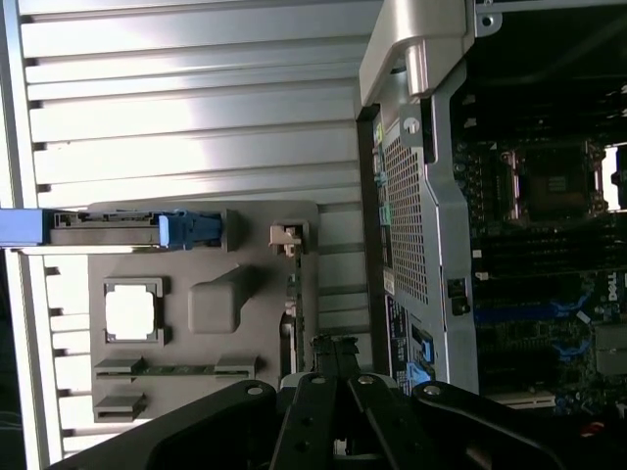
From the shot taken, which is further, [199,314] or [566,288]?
[566,288]

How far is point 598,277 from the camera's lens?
35.7cm

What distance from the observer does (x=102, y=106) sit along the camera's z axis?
367 millimetres

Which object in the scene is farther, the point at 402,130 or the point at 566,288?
the point at 566,288

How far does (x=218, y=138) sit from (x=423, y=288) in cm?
24.1

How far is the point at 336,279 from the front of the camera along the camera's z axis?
1.223 feet

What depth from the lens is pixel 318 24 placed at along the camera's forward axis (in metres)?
0.363

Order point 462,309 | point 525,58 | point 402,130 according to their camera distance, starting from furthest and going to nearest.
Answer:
1. point 525,58
2. point 402,130
3. point 462,309

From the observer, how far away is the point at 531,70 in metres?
0.324

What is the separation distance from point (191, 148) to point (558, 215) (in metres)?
0.349

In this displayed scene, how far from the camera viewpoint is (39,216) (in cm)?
20.9

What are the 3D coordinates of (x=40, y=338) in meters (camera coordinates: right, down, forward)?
(-0.265, 0.096, 0.371)

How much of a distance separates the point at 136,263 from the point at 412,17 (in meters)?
0.307

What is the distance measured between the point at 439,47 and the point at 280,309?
0.835ft

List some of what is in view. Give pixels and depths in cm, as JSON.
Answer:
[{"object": "gpu", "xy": [292, 299], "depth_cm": 29.8}]

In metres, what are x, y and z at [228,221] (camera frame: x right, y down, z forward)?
(-0.072, -0.016, 0.333)

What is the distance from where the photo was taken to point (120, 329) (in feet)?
1.147

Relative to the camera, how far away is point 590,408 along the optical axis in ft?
1.180
